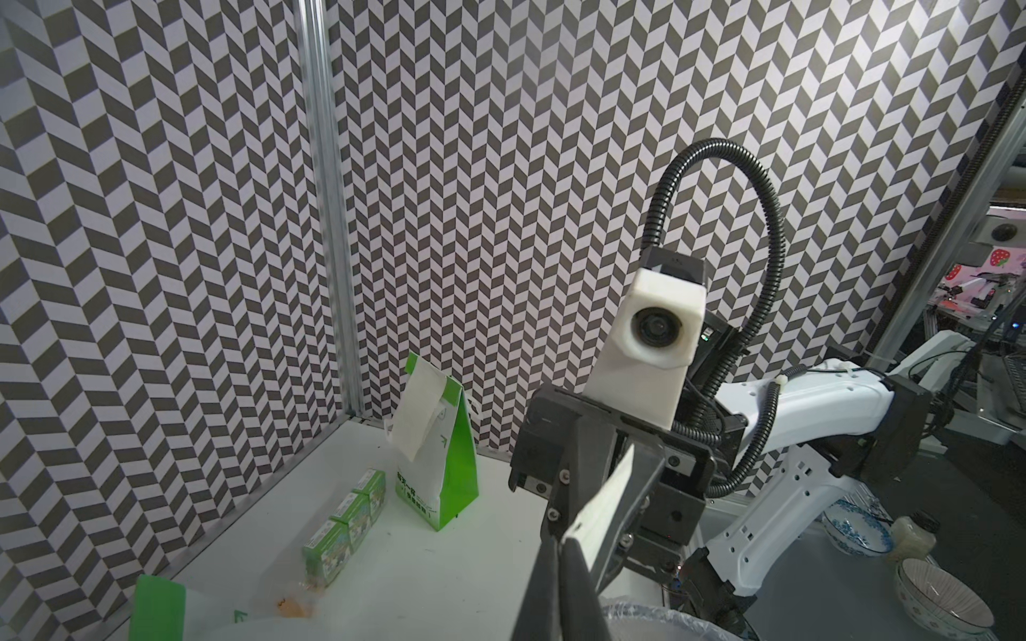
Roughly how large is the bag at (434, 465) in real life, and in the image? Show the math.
Actual span ≈ 26.8 cm
Edges: (421, 359), (442, 527)
Apparent span = √((442 - 421)² + (527 - 359)²) = 169 px
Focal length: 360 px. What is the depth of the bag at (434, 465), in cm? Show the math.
Distance from the camera = focal length × actual span / apparent span = 360 × 26.8 / 169 = 57.1 cm
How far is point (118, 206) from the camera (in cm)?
37.5
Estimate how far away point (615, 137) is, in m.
0.555
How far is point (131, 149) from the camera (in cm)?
37.5
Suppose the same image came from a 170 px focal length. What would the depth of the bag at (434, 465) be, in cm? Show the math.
Distance from the camera = focal length × actual span / apparent span = 170 × 26.8 / 169 = 27.0 cm
